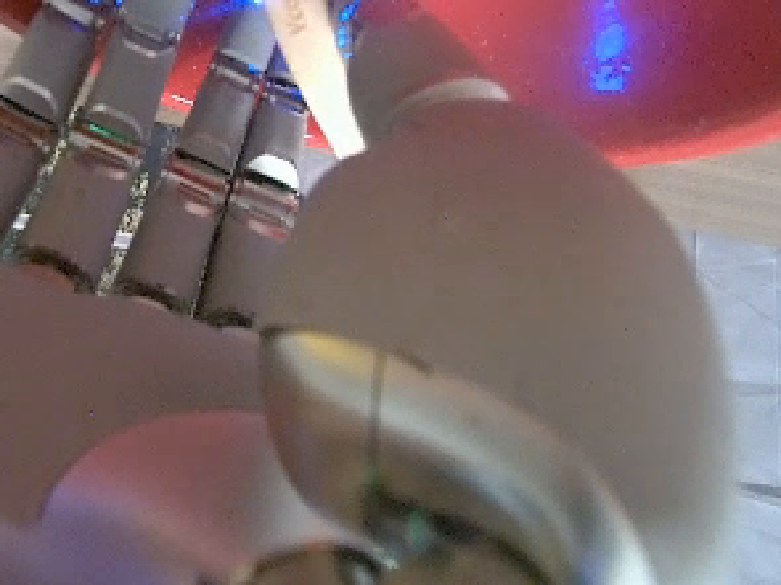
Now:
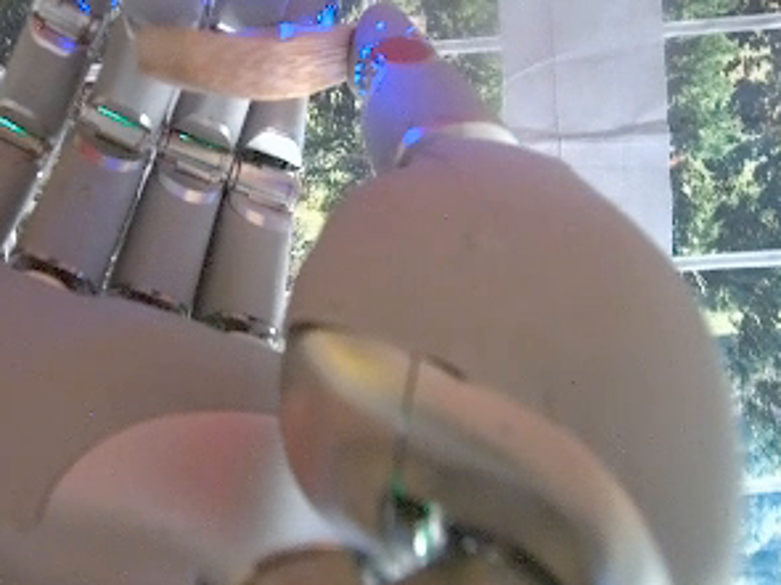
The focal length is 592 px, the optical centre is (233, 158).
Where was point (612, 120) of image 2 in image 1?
[771, 474]
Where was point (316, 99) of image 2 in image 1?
hidden
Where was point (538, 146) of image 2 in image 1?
hidden
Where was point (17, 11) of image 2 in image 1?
hidden
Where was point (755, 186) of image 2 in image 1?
out of view
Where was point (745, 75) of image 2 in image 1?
out of view
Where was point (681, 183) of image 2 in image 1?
out of view
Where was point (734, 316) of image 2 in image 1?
out of view
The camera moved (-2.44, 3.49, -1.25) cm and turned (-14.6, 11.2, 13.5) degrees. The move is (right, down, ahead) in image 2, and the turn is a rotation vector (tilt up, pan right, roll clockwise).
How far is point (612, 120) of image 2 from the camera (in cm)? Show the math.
Same point in image 1: (771, 474)
Lens distortion: small, but non-square pixels can throw off triangulation
Estimated depth ≈ 53.4 cm
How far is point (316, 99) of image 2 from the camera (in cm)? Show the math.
Same point in image 1: hidden, so can't triangulate
Estimated depth ≈ 52.3 cm
